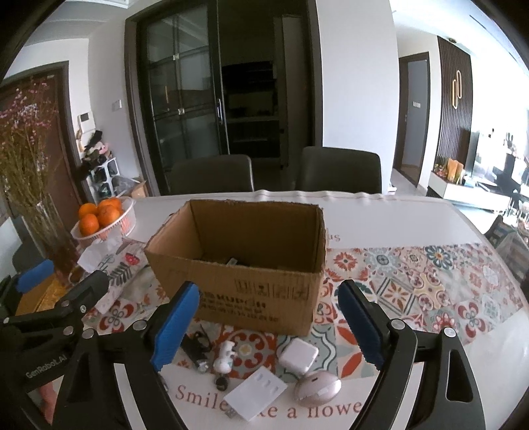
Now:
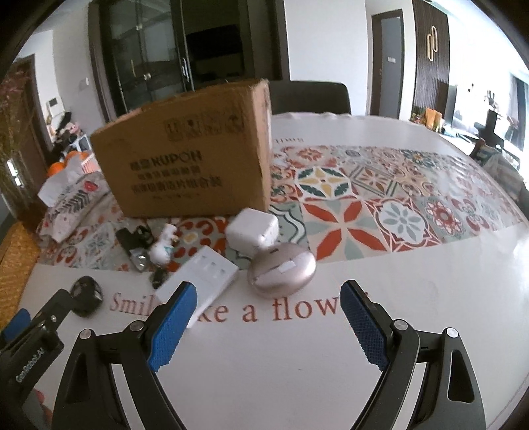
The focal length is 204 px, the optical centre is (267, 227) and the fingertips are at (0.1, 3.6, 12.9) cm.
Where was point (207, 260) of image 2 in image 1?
[264, 378]
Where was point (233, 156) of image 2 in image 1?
[293, 311]
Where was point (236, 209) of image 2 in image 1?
[285, 332]
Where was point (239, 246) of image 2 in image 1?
[288, 368]
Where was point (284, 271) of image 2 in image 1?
[320, 394]
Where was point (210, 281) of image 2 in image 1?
[267, 395]
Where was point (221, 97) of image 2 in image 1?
[292, 278]
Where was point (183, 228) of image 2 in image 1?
[237, 338]
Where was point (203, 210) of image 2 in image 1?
[255, 327]
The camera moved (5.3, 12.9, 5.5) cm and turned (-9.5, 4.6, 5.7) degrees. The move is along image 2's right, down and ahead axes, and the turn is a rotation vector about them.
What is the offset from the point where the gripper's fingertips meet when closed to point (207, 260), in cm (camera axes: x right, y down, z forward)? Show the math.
Same point in image 1: (264, 378)
Lens distortion: too large to triangulate
Estimated depth ≈ 19.0 cm
Right of the camera ≈ -5.8 cm
Down from the camera ≈ 3.1 cm
Offset = (right, down, depth) - fingertips = (-5.8, 3.1, 19.0) - (0.1, 3.6, 12.9) = (-5.9, -0.5, 6.1) cm
Between the fingers? no
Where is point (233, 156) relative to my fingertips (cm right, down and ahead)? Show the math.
Same point in image 1: (293, 311)
Lens distortion: too large to triangulate
Estimated depth ≈ 19.1 cm
Right of the camera ≈ -3.3 cm
Down from the camera ≈ -7.0 cm
Offset = (right, down, depth) - fingertips = (-3.3, -7.0, 19.1) - (0.1, 3.6, 12.9) = (-3.4, -10.6, 6.2) cm
Between the fingers? no
